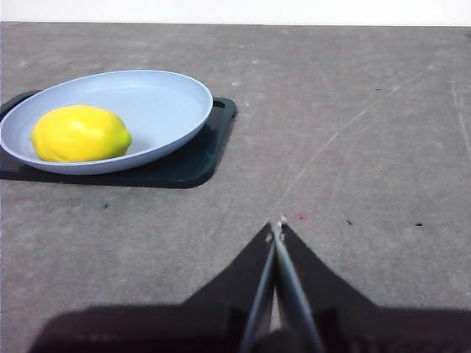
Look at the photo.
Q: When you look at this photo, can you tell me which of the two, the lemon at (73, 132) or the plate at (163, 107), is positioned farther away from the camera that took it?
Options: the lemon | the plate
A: the plate
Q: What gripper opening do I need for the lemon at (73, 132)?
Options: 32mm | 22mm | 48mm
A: 48mm
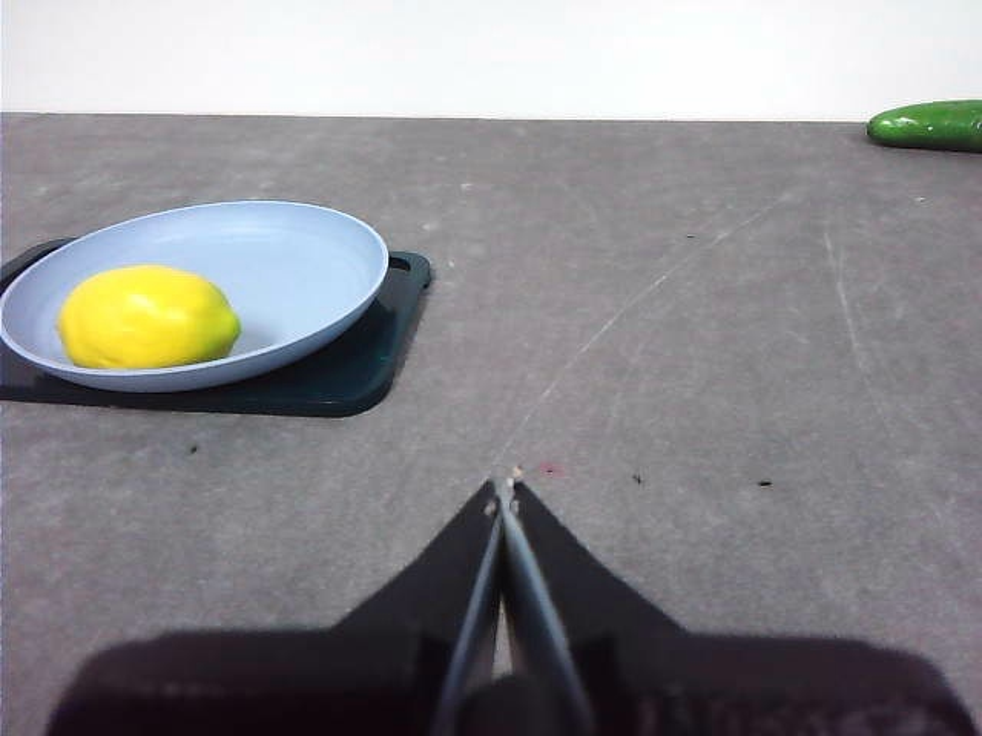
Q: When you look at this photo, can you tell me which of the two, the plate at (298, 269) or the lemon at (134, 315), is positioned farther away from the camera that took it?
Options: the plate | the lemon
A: the plate
